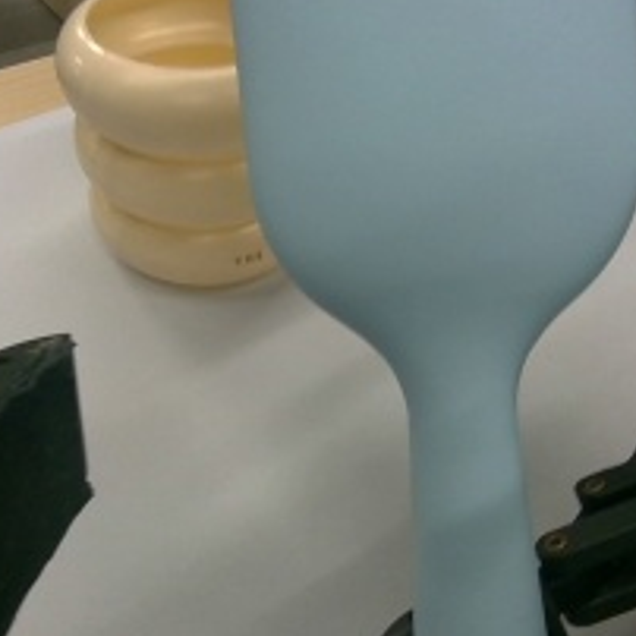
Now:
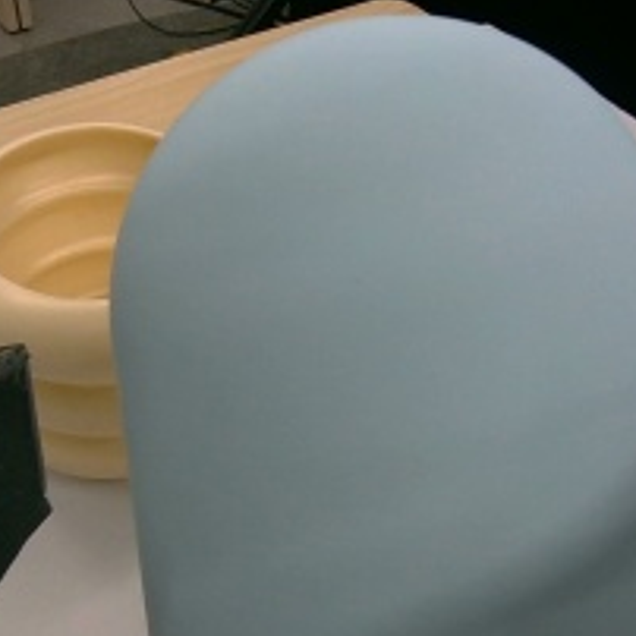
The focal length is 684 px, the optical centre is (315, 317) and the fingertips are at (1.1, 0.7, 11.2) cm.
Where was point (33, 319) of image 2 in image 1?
[152, 92]
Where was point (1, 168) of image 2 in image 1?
[115, 8]
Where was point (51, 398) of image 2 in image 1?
[162, 181]
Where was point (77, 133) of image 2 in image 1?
out of view
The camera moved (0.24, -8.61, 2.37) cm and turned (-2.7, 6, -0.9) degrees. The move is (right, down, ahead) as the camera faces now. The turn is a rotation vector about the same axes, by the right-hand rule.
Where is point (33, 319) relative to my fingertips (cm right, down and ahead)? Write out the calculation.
Same point in image 1: (152, 92)
Lens distortion: small
With the camera's turn undone = (152, 92) rotated by (2.7, -6, 0.9) degrees = (75, 45)
Parallax in y = 45 - 319 = -274 px
Pixels from centre = 45 - 317 = -272 px
Depth = (focal length · move down - pixels from centre · move ahead) / parallax = (684 · (-8.61) - (-272) · 2.37) / (-274) = (-5889.24 - (-644.64)) / (-274) = -5244.6 / (-274) = 19.1 cm
Right of the camera = (x - centre x) · depth / focal length = (33 - 315) · 19.1 / 684 = -7.9 cm
Down from the camera = (y - centre y) · depth / focal length = (319 - 317) · 19.1 / 684 = 0.1 cm
From the fingertips = (right, down, depth) - fingertips = (-7.9, 0.1, 19.1) - (1.1, 0.7, 11.2) = (-9.0, -0.6, 7.9) cm
Is that point where the fingertips would close? no
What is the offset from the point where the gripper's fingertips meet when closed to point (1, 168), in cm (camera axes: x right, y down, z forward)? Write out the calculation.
Same point in image 1: (115, 8)
Lens distortion: small
With the camera's turn undone = (115, 8) rotated by (2.7, -6, 0.9) degrees = (34, -48)
Parallax in y = -48 - 168 = -216 px
Pixels from centre = -48 - 317 = -365 px
Depth = (focal length · move down - pixels from centre · move ahead) / parallax = (684 · (-8.61) - (-365) · 2.37) / (-216) = (-5889.24 - (-865.05)) / (-216) = -5024.19 / (-216) = 23.3 cm
Right of the camera = (x - centre x) · depth / focal length = (1 - 315) · 23.3 / 684 = -10.7 cm
Down from the camera = (y - centre y) · depth / focal length = (168 - 317) · 23.3 / 684 = -5.1 cm
From the fingertips = (right, down, depth) - fingertips = (-10.7, -5.1, 23.3) - (1.1, 0.7, 11.2) = (-11.8, -5.8, 12.1) cm
Is that point where the fingertips would close? no
